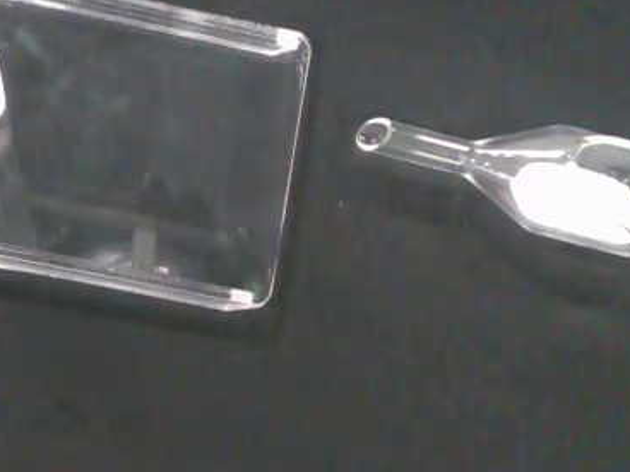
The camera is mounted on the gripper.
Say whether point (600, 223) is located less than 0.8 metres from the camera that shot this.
yes
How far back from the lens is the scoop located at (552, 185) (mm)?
341 millimetres
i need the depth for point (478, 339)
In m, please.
0.329 metres
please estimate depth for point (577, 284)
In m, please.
0.342 metres
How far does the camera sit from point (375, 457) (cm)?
31.1 centimetres
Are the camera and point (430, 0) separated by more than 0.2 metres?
yes
